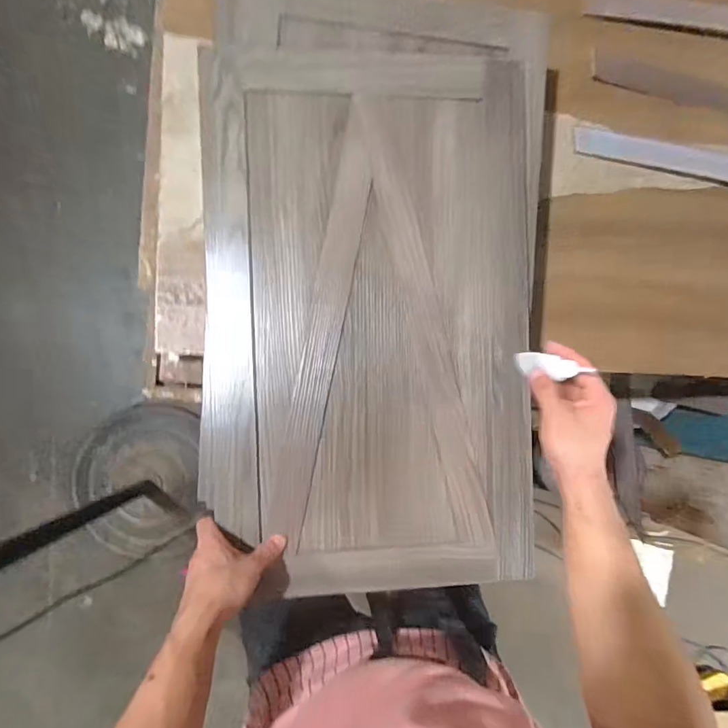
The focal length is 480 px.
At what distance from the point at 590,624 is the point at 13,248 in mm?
1821

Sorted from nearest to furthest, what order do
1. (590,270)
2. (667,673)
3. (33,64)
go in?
(667,673)
(590,270)
(33,64)

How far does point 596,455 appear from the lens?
43.6 cm

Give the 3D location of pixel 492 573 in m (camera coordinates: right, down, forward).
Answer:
(0.164, 0.266, 0.576)

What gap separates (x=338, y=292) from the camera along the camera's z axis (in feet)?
1.969

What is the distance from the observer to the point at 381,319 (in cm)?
60.2

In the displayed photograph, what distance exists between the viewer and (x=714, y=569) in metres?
1.377

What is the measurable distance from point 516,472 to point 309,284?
13.69 inches

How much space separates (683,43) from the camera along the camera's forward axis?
2.797 ft

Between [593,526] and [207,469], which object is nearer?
[593,526]

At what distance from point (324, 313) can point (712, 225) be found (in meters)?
0.638

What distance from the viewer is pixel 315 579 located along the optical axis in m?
0.574

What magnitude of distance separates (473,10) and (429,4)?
0.058m

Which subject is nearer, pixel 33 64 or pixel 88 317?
pixel 33 64

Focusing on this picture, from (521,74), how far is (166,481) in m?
1.224

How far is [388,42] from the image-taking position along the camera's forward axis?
0.639 metres

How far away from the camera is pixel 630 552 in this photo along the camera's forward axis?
0.396m

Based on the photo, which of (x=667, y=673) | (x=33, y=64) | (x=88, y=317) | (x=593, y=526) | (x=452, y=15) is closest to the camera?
(x=667, y=673)

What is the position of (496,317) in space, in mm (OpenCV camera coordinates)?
(170, -55, 602)

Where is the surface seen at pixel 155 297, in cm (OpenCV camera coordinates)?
(-29.0, -8.9, 71.9)

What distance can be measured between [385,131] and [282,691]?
2.194 feet

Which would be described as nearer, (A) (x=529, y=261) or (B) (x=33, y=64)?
(A) (x=529, y=261)

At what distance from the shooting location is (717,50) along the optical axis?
0.827 meters
